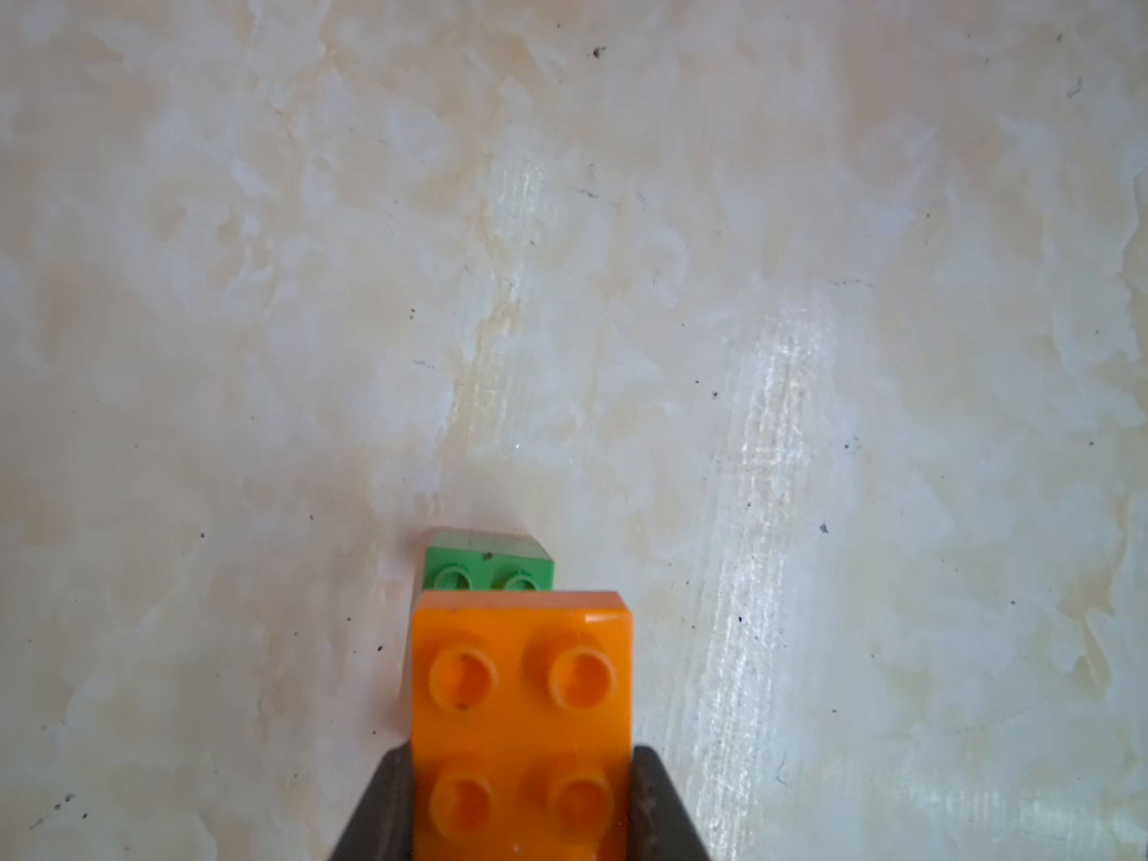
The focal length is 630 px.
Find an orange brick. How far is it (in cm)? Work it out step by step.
Position in the image: (522, 794)
Endpoints: (415, 791), (628, 793)
Size in the image = sqrt((628 - 415)**2 + (793 - 791)**2) = 213 px
True size ~ 2.8 cm
Distance from the camera = focal length * true size / size in the image = 630 * 2.8 / 213 = 8.3 cm
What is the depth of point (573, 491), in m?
0.202
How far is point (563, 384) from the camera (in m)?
0.204
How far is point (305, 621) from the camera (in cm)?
19.4
